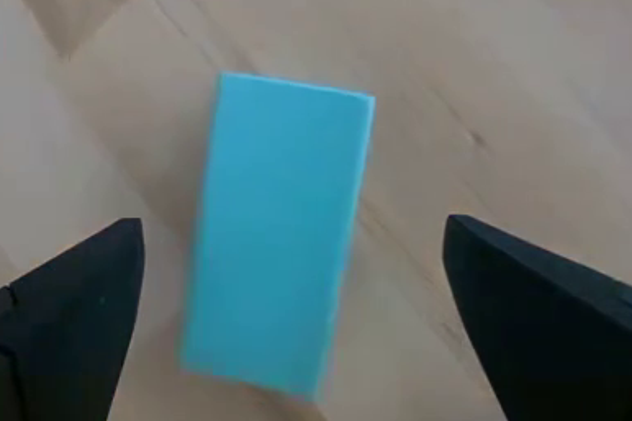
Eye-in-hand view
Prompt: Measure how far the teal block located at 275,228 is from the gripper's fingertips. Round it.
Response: approximately 1 cm

